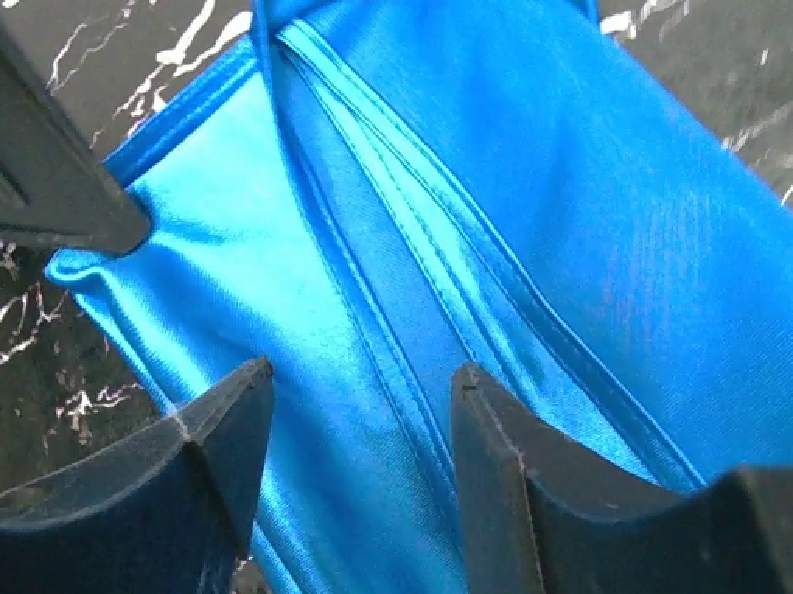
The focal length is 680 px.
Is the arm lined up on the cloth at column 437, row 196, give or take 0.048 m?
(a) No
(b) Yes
b
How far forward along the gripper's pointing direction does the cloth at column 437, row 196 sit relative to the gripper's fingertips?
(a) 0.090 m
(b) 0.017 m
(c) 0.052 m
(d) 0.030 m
c
